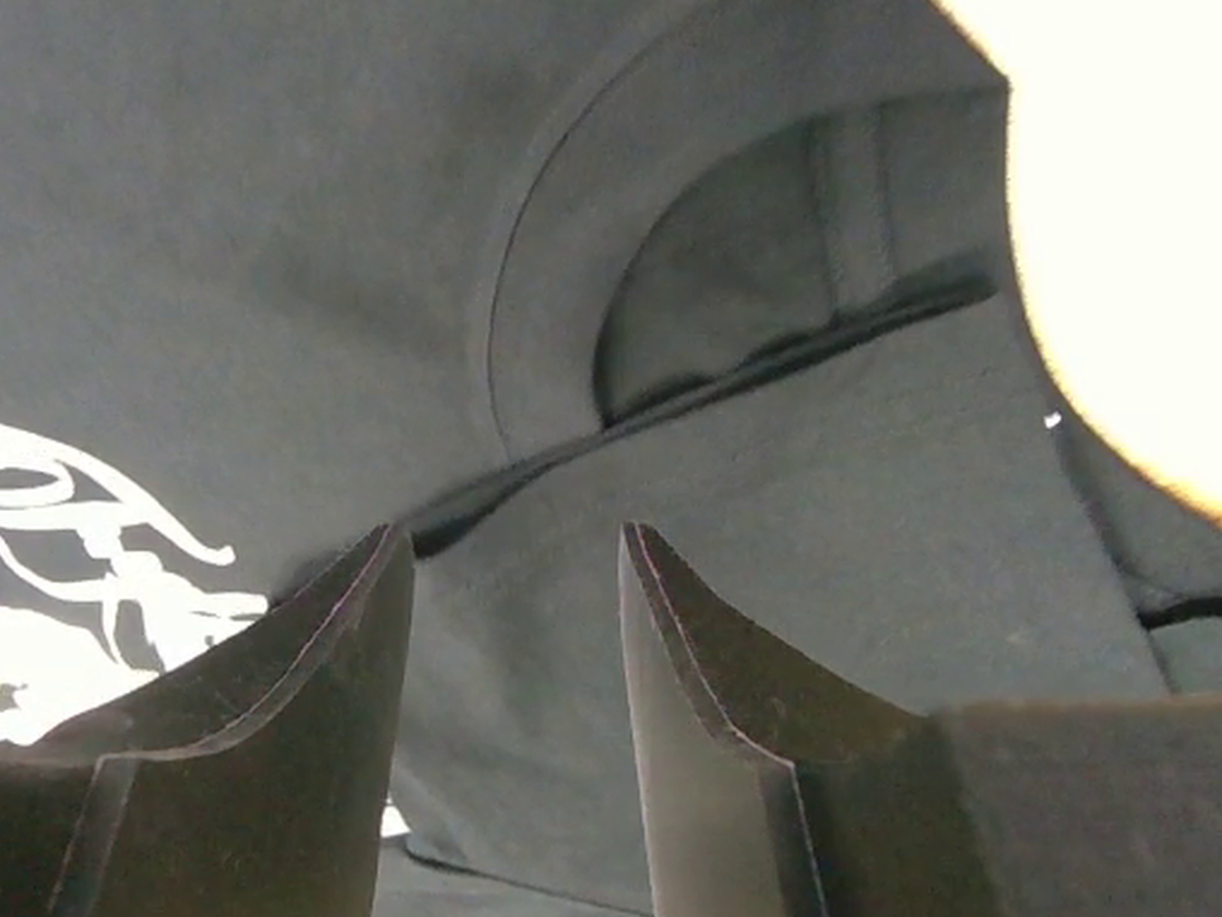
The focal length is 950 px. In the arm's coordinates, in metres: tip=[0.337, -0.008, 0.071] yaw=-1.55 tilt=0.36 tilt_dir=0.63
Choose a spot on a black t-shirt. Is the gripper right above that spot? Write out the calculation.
Black t-shirt: pixel (258, 198)
Going straight down, the gripper lands at: (578, 368)
Error right in the picture ≈ -0.064 m
Error up in the picture ≈ 0.032 m
Picture right, in the arm's axes = (cos(yaw), sin(yaw)) = (cos(-1.55), sin(-1.55)) = (0.021, -1.000)
Picture up, in the arm's axes = (-sin(yaw), cos(yaw)) = (1.000, 0.021)
Move = error right × picture right + error up × picture up = -0.064 × (0.021, -1.000) + 0.032 × (1.000, 0.021) = (0.031, 0.065) m
Target = tip + move = (0.337, -0.008) + (0.031, 0.065) = (0.368, 0.057) m
Distance to move = √(0.031² + 0.065²) = 0.072 m
Lined up (within 0.02 m)? 0.072 ≥ 0.02, so no
